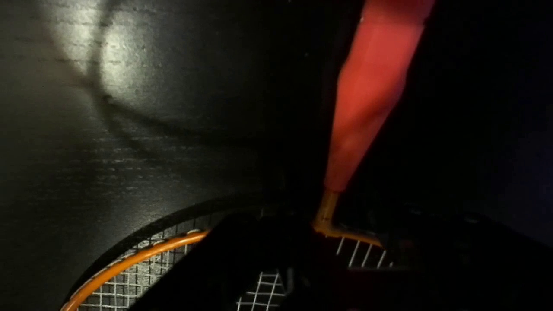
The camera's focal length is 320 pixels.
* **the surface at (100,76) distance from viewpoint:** 13 cm
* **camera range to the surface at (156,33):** 13 cm
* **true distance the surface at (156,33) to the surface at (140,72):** 2 cm
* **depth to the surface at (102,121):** 14 cm
